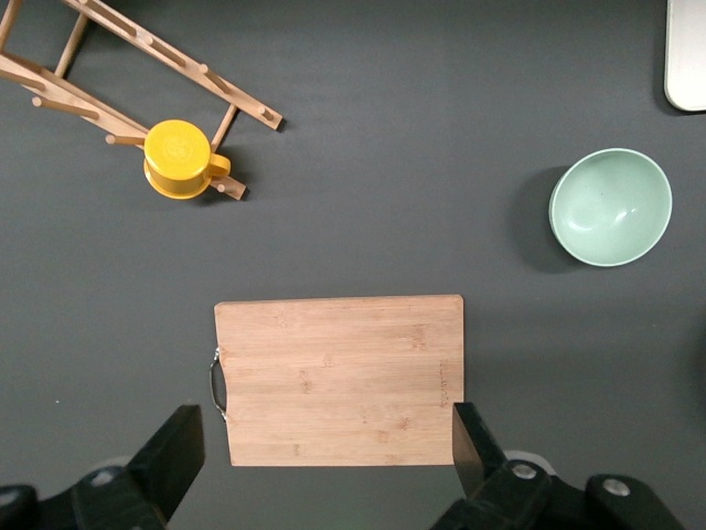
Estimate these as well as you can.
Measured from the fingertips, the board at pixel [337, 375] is 42.5 centimetres away.
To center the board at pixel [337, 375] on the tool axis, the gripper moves 1.7 centimetres to the left and 11.8 centimetres down.
